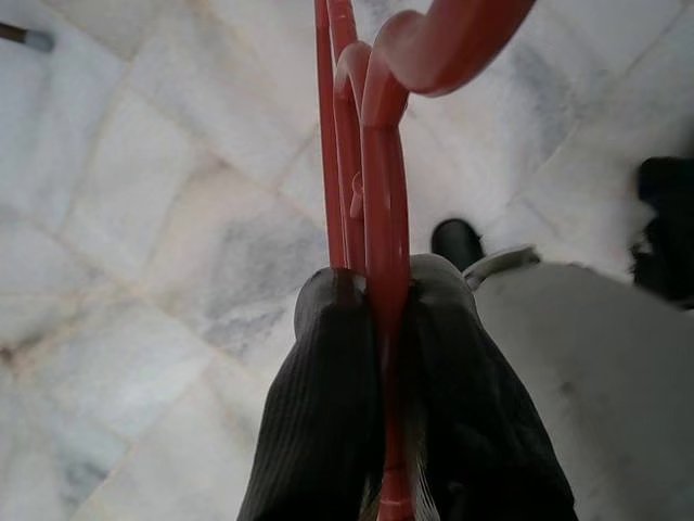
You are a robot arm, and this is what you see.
Q: Work out how far point (592, 34) is from the camera's viewpoint. Use a full sentence.
A: The distance between the lens and point (592, 34) is 22.0 inches.
Q: Give the depth of point (495, 104) relative to the camera. Use a full sentence.
A: From where the picture was taken, point (495, 104) is about 22.8 inches away.
Q: Find the depth of point (190, 48). Use a full sentence.
A: As far as I can tell, point (190, 48) is 24.0 inches from the camera.
Q: Seen from the camera, which is farther off, point (556, 70) or point (255, 347)? Use a full sentence.
A: Depth comparison of point (556, 70) and point (255, 347): the farther is point (255, 347).
Q: What is the depth value of point (202, 166)? Use a full sentence.
A: Looking through the camera, point (202, 166) is about 24.9 inches away.
Q: How far away does point (449, 166) sit from the point where this was shot? Use a full sentence.
A: The estimated depth of point (449, 166) from the camera is 23.5 inches.
